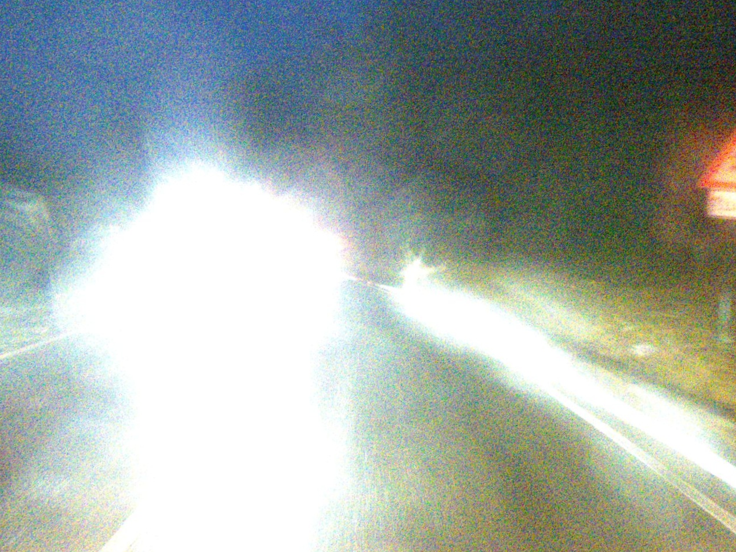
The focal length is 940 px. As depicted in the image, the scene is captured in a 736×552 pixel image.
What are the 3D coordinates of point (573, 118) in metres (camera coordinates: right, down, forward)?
(6.82, -4.99, 30.69)

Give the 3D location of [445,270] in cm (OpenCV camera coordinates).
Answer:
(294, -19, 3525)

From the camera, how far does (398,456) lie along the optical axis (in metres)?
7.18

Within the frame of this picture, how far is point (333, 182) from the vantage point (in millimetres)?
74213

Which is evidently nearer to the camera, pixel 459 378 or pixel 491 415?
pixel 491 415

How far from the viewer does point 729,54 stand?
1767 cm

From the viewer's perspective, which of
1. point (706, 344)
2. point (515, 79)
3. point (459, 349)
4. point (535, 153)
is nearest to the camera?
point (706, 344)

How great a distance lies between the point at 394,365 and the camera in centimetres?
1271

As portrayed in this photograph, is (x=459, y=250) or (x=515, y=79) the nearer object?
(x=515, y=79)

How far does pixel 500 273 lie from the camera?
2824 cm

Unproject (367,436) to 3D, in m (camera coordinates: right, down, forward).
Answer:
(0.00, 1.30, 8.05)

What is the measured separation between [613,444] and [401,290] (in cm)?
2520

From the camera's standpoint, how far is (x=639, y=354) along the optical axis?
13.5 metres

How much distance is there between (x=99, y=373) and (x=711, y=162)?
800 cm

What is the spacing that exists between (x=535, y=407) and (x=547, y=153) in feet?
76.3

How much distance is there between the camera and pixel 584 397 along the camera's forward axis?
1033 cm

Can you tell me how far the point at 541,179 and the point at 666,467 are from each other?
25183mm

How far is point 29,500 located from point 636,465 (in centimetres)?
429

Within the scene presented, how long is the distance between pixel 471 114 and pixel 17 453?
21.0 m

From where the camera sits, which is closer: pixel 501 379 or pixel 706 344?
pixel 501 379

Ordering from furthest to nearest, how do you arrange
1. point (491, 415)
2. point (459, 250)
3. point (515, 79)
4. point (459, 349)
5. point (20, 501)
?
point (459, 250)
point (515, 79)
point (459, 349)
point (491, 415)
point (20, 501)

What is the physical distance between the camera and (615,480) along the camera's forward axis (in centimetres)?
659

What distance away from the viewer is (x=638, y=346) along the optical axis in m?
13.9
